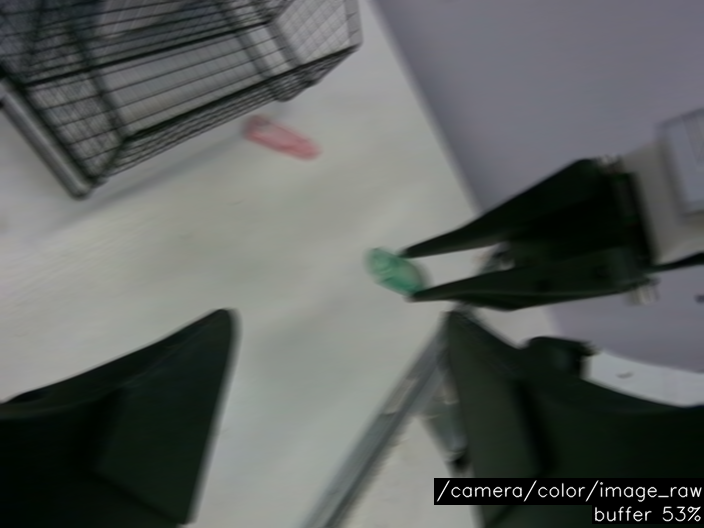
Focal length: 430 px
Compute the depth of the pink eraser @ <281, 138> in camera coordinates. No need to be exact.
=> About 45 cm
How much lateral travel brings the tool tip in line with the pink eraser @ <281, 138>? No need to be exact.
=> Left: 7 cm
